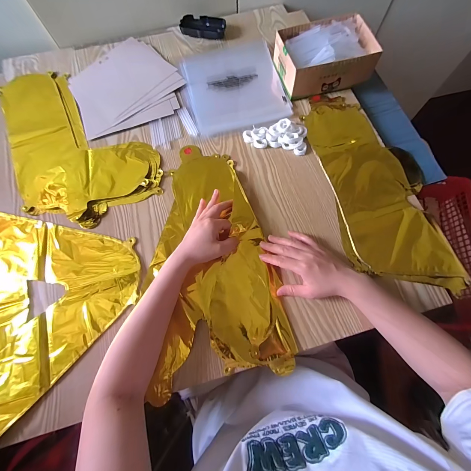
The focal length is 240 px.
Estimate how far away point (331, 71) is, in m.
0.480
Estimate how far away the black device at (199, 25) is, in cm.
59.3
